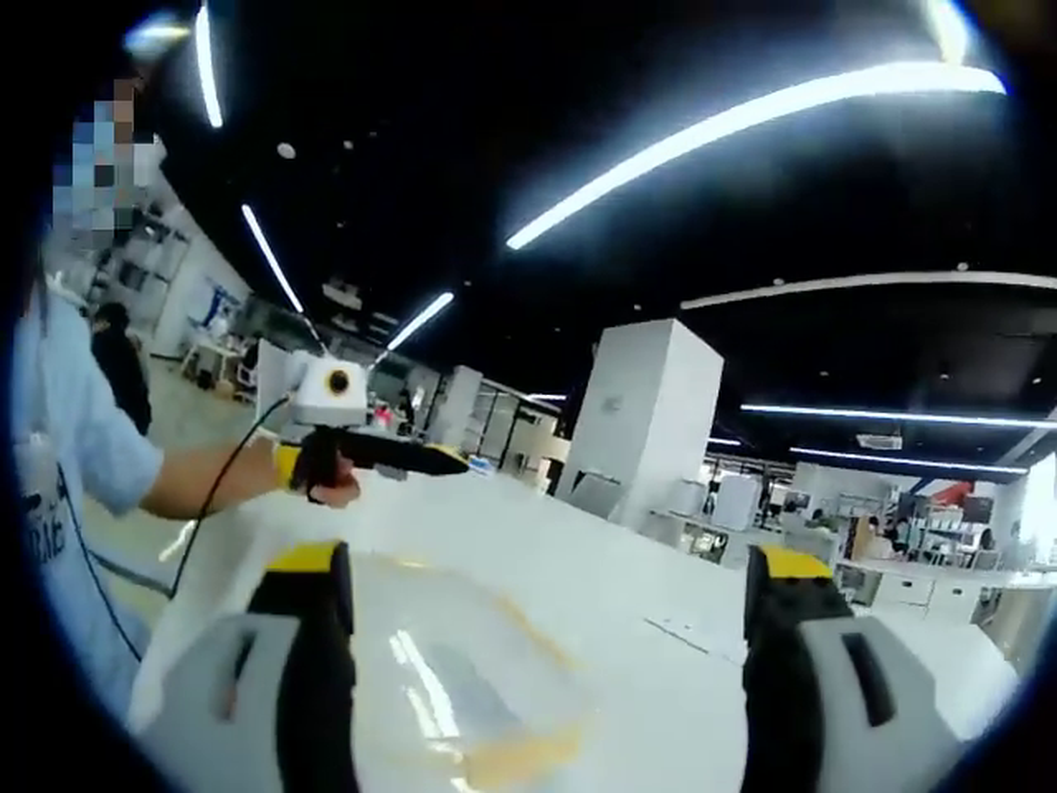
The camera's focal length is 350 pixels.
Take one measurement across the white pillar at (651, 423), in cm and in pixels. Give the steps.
Real size ~ 137.2 cm
Opposite edges: (583, 404), (706, 439)
Size in pixels = sqrt((706 - 583)**2 + (439 - 404)**2) = 128 px
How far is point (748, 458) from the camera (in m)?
5.215
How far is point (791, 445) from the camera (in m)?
5.162
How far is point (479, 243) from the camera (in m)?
3.298
